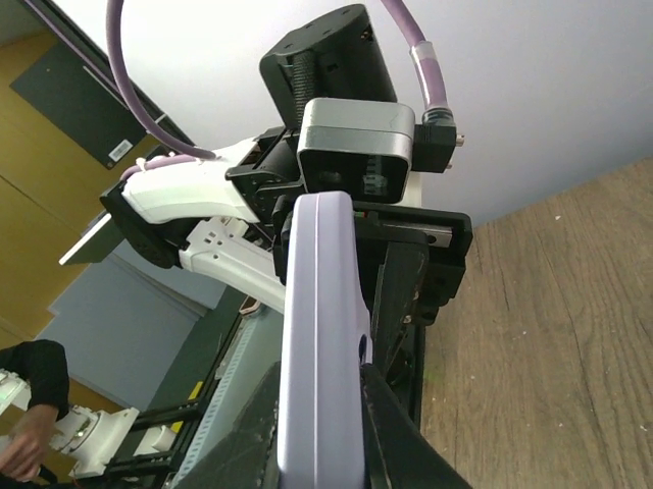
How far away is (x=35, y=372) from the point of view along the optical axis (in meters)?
0.906

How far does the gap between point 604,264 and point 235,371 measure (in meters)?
0.698

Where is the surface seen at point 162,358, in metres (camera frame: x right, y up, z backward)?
(-1.401, -0.986, -3.428)

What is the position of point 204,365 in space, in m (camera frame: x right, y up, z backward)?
(-0.900, -0.908, -2.976)

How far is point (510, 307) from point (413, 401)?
171mm

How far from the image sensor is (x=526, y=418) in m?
0.395

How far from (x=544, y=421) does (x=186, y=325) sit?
3.614 meters

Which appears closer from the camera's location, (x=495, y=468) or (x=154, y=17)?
(x=495, y=468)

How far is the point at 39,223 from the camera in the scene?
10.359ft

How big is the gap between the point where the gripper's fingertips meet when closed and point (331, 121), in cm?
9.9

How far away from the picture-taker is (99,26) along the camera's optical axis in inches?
25.62

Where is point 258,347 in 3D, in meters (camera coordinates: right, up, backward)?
(-0.142, -0.224, -0.858)

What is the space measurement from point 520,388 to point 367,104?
0.390m

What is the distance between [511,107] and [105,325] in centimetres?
344.7

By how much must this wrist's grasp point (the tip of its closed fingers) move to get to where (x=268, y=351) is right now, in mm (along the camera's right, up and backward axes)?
(-116, -187, -722)

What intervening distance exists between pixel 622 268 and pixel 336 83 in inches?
16.06

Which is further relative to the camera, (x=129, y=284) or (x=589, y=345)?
(x=129, y=284)

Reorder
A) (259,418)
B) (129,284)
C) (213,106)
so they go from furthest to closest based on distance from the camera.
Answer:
(129,284) > (213,106) > (259,418)

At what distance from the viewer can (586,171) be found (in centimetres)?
62.0

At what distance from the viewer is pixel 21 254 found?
3.027 m

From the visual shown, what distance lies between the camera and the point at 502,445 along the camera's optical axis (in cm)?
39.2

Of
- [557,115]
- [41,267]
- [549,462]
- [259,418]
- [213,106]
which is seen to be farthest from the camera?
[41,267]

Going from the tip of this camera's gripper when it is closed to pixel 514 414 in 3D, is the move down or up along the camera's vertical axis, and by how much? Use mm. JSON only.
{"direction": "down", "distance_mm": 140}

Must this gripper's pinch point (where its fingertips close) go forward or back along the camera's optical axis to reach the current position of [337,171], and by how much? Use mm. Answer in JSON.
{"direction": "forward", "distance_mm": 68}

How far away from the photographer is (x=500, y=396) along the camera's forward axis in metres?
0.429

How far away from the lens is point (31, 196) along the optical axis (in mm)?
3161

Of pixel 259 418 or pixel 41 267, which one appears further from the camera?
pixel 41 267
